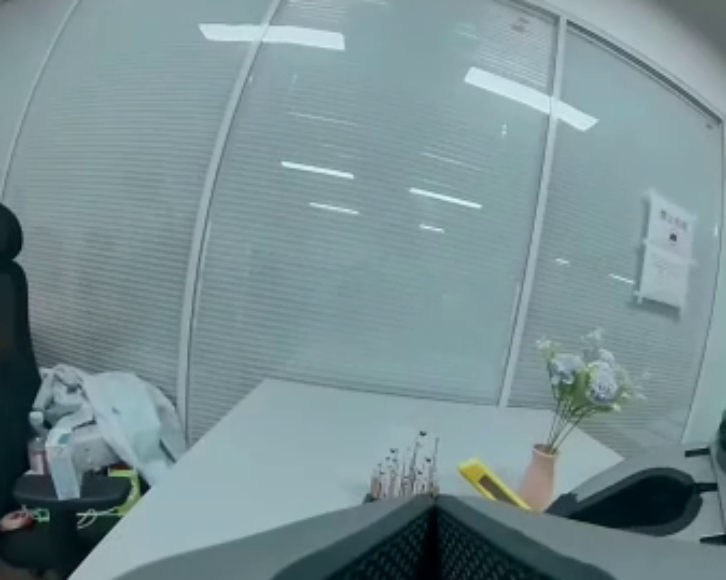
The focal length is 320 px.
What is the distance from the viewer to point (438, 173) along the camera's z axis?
1.05 m

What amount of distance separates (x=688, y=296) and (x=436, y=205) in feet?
4.19

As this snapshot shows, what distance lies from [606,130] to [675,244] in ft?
1.99

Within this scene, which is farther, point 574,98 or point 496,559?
point 574,98

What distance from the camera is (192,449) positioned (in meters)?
0.54

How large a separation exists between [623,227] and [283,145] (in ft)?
4.30

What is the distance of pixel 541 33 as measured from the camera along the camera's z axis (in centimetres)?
105.0

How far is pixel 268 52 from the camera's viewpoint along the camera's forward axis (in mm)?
1061

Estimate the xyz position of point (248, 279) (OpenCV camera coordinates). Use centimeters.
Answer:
(-36.5, -3.7, 105.5)

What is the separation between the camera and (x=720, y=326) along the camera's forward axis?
1.02 m

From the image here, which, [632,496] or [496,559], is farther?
[632,496]

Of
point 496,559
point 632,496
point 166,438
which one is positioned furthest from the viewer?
point 166,438

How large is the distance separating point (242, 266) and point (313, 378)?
1.388ft

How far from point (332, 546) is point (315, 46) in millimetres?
1369

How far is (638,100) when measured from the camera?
104.8 centimetres

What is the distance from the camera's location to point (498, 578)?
0.05m

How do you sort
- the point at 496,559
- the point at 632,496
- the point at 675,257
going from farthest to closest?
the point at 675,257, the point at 632,496, the point at 496,559

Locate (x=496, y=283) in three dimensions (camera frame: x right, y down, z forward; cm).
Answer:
(45.1, -2.9, 104.5)

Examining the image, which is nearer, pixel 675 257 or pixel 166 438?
pixel 166 438

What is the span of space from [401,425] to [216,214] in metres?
0.87

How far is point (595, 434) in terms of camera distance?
1.04 meters

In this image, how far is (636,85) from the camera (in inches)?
41.32

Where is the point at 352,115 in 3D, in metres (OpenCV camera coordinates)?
(-0.053, -0.583, 1.054)
